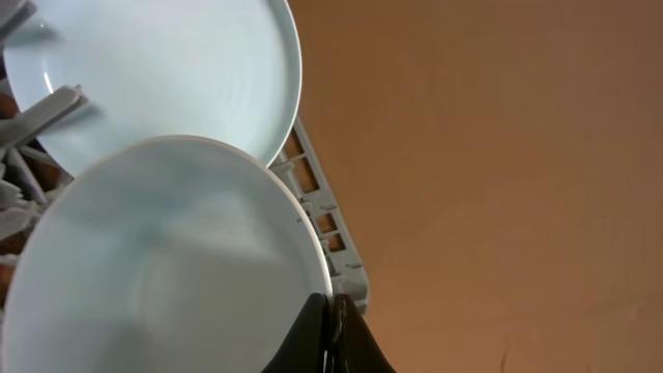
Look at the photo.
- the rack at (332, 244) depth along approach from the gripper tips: 334 mm
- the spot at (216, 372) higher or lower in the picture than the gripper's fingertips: lower
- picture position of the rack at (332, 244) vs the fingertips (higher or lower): higher
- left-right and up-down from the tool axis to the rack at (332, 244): right by 3 mm; down by 206 mm
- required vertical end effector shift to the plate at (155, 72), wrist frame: up by 47 mm
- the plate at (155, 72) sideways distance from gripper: left by 120 mm
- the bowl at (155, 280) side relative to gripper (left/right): left
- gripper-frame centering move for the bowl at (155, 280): left by 77 mm; down by 29 mm
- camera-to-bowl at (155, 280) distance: 148 mm
